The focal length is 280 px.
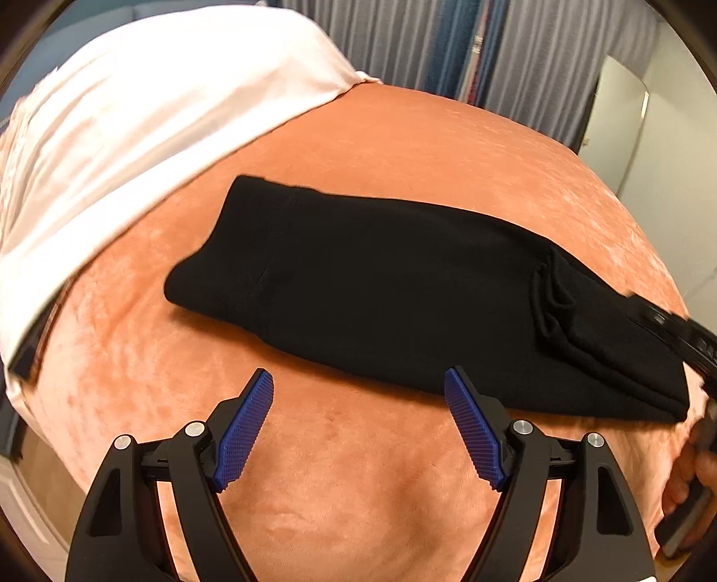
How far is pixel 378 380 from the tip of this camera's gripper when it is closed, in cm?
3.8

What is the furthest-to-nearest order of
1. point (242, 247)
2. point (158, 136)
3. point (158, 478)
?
point (158, 136) > point (242, 247) > point (158, 478)

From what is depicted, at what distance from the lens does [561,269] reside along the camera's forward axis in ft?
0.770

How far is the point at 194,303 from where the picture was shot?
16.8 cm

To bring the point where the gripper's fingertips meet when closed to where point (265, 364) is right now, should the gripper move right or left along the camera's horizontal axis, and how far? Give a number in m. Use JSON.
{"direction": "left", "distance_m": 0.061}

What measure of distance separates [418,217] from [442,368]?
0.152 meters

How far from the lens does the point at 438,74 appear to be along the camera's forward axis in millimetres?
1307

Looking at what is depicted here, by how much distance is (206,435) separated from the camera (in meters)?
0.066

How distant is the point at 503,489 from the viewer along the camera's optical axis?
0.054m

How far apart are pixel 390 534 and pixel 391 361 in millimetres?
107

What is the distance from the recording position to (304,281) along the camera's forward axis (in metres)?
0.195

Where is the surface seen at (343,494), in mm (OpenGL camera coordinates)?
(-9, -105, -122)

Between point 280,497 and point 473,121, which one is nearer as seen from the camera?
point 280,497

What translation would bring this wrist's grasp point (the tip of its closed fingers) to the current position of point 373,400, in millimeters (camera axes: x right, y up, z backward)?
(8, -27, -32)

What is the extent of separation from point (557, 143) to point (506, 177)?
3.579 feet

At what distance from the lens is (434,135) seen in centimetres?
54.5

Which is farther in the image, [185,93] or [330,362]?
[185,93]

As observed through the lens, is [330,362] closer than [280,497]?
No

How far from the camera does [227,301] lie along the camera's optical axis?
0.564 feet

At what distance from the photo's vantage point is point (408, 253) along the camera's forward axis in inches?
8.92

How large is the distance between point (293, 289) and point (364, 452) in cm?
11.7

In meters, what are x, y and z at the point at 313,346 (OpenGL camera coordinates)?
(-0.029, -0.029, -0.167)

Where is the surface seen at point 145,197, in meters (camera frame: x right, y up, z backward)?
(-0.278, 0.132, -0.258)

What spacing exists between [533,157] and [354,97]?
0.611 m

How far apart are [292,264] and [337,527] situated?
17.8 centimetres

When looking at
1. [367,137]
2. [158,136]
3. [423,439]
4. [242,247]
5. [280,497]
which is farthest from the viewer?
[367,137]

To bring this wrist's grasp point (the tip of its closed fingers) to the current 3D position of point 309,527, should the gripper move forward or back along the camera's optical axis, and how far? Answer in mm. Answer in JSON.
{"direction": "back", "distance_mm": 24}
